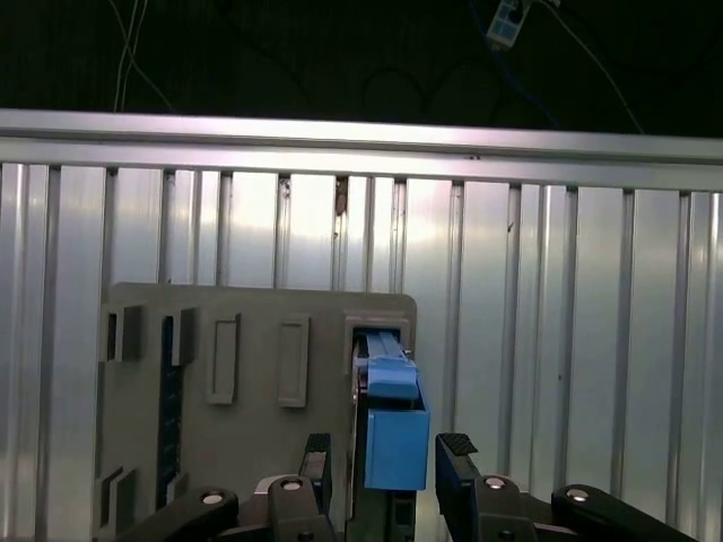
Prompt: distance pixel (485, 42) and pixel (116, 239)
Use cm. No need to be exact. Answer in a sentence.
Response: A straight line from pixel (485, 42) to pixel (116, 239) would be 111cm long.

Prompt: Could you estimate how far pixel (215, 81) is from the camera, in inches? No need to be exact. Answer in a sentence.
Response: The camera sees pixel (215, 81) at a depth of 45in.

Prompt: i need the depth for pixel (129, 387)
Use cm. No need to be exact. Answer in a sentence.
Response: Pixel (129, 387) has a depth from the camera of 30cm.

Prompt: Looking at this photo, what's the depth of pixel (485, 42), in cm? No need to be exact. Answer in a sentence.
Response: Seen from the camera, pixel (485, 42) lies at a depth of 113cm.

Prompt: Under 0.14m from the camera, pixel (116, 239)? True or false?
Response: false

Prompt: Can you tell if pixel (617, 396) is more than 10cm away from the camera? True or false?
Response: true

